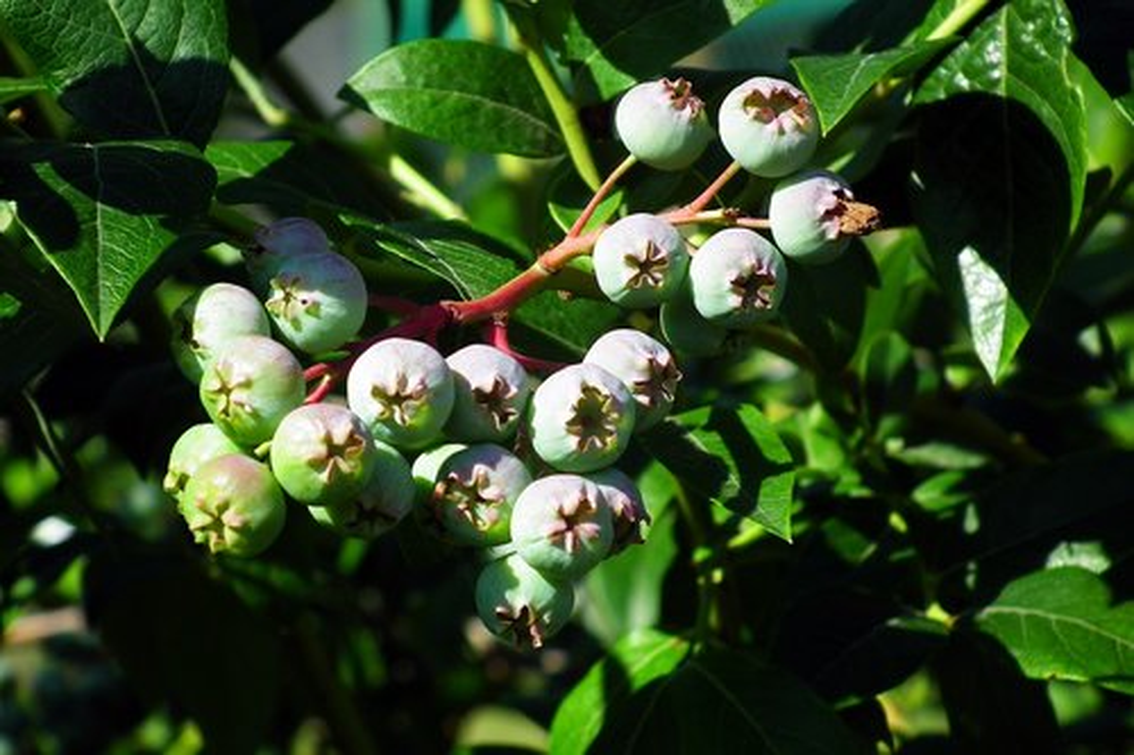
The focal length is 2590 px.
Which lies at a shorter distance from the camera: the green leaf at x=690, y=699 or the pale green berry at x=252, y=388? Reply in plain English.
the pale green berry
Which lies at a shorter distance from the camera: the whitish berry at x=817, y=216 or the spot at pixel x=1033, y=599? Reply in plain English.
the whitish berry at x=817, y=216
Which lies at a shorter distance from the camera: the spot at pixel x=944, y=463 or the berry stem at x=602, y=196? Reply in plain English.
the berry stem at x=602, y=196
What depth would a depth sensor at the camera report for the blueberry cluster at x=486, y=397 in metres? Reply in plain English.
Maybe 0.277 m.
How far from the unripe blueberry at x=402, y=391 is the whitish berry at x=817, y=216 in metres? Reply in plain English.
They're about 0.053 m apart.
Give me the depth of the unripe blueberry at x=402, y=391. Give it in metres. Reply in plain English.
It's about 0.269 m away.
